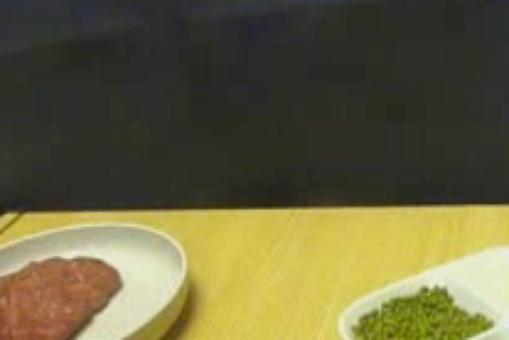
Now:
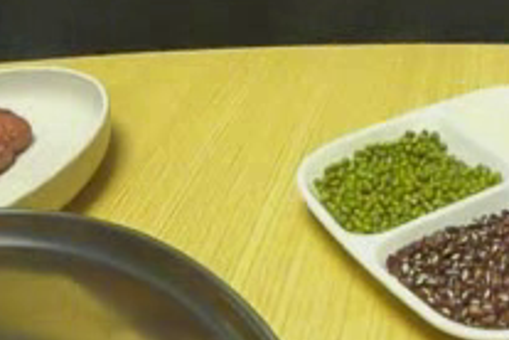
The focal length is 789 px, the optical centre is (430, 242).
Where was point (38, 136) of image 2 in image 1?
[126, 283]
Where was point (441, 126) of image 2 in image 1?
[448, 283]
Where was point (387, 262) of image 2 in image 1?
out of view
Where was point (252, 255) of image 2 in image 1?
out of view
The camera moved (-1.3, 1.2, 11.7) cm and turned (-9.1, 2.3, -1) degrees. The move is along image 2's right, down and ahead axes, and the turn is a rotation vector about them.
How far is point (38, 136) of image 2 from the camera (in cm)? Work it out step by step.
In image 1: (126, 283)
Lens distortion: too large to triangulate
Depth by eye: about 43.5 cm
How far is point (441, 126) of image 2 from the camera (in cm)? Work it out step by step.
In image 1: (448, 283)
Lens distortion: too large to triangulate
Depth by eye: about 39.4 cm
